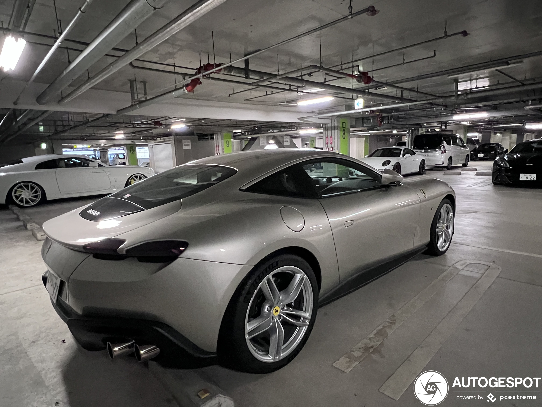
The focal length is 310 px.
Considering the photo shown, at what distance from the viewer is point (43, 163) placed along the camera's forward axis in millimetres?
8445

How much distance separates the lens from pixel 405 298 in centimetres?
269

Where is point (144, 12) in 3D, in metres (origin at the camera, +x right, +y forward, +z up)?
(-1.27, 3.14, 1.92)

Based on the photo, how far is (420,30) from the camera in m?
6.13

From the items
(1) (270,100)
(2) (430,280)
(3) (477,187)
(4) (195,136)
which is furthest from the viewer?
(4) (195,136)

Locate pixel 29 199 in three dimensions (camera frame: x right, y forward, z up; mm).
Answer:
(-6371, 8234, 102)

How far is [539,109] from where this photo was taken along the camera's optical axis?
50.3ft

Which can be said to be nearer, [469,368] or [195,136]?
[469,368]

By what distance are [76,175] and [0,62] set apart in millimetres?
5228

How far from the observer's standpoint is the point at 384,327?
228 centimetres

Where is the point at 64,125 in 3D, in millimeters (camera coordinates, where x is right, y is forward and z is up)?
(-11246, 16969, 4254)

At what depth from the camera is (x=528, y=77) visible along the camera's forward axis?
1087 centimetres

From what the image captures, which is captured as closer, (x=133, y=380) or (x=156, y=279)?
(x=156, y=279)

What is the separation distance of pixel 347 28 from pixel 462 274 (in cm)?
483

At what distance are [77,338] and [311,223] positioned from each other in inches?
57.6

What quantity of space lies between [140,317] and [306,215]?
1.10 m

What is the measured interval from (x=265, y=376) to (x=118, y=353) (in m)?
0.85

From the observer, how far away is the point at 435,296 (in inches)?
106

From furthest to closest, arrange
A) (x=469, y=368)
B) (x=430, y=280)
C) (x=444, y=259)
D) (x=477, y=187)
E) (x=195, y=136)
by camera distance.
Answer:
(x=195, y=136) > (x=477, y=187) > (x=444, y=259) > (x=430, y=280) > (x=469, y=368)

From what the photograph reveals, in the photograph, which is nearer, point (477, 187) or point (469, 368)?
point (469, 368)

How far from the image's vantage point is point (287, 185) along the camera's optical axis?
7.15 ft

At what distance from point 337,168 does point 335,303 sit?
4.20 feet

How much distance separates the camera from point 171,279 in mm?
1452
